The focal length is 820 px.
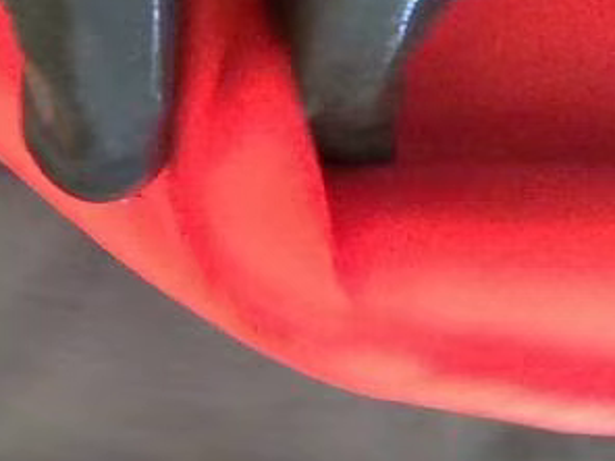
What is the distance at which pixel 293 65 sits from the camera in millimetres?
68

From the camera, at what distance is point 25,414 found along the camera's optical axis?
0.405 m

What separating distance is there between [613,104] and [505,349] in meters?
0.035

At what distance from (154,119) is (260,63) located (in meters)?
0.010

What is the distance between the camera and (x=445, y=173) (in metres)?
0.088

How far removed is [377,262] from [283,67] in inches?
0.94

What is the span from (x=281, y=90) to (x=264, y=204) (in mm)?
11

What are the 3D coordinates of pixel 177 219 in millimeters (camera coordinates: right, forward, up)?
(-13, 81, 1)

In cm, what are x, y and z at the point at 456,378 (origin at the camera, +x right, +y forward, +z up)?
(1.5, 8.9, -1.6)

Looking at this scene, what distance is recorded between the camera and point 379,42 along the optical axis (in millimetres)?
65

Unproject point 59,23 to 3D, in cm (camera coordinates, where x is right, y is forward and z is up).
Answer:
(-1.9, 5.9, 1.6)

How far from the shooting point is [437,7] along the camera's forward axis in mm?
65

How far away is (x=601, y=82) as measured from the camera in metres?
0.104

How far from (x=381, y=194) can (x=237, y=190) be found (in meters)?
0.017

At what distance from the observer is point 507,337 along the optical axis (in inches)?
3.49

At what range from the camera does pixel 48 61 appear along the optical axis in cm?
6.2

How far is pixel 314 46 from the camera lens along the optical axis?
0.066 metres

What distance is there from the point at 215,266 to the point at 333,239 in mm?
12
